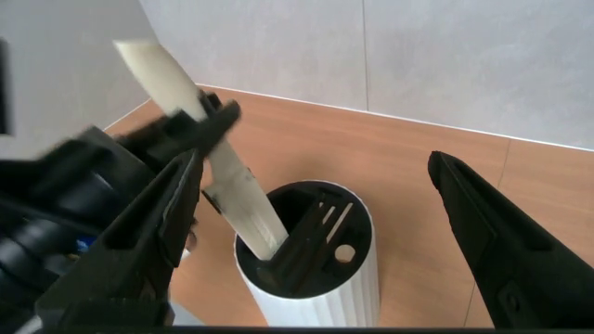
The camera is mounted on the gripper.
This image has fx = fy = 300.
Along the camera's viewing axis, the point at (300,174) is 0.66 m out.
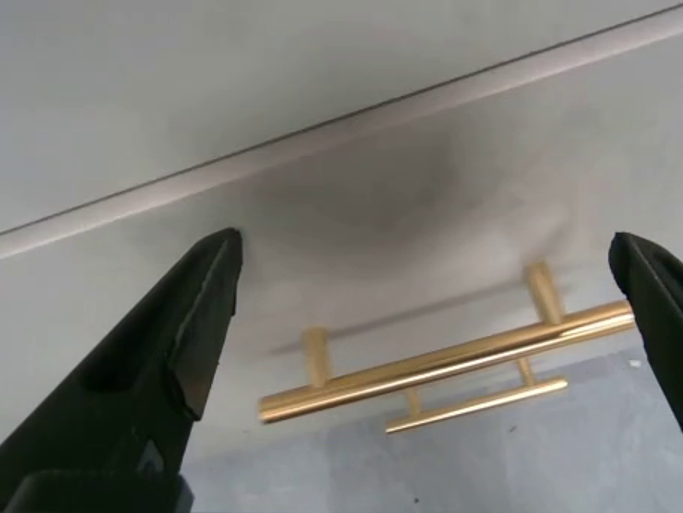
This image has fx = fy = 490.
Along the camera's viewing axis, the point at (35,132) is 0.11 m out.
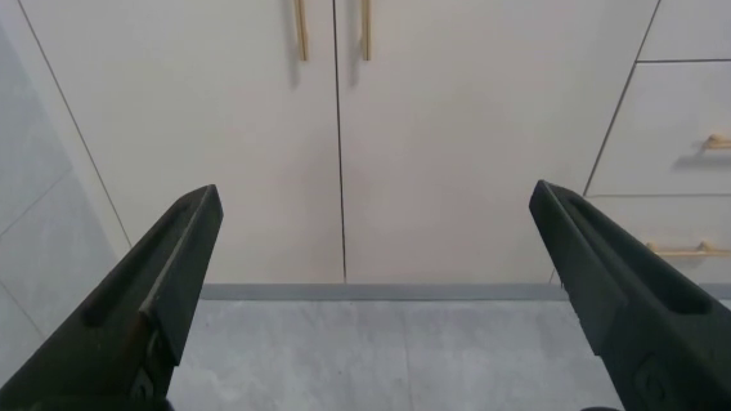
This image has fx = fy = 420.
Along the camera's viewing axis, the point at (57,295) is 0.62 m out.
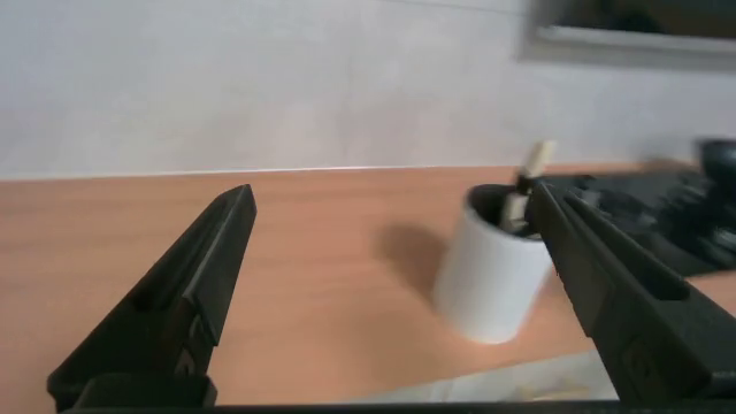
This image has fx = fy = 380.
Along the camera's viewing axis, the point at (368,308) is 0.59 m out.
